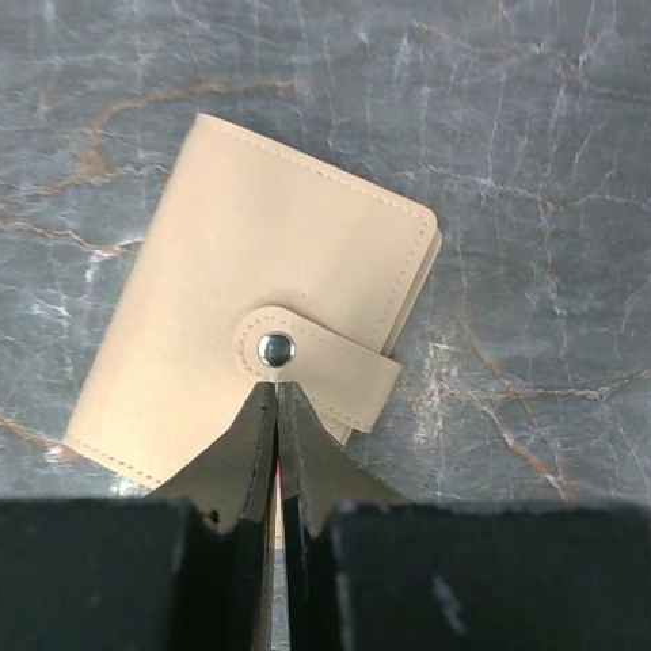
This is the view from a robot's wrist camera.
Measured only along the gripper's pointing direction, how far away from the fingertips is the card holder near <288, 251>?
4.2 centimetres

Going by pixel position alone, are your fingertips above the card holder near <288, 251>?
no

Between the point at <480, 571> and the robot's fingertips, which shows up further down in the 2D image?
the point at <480, 571>

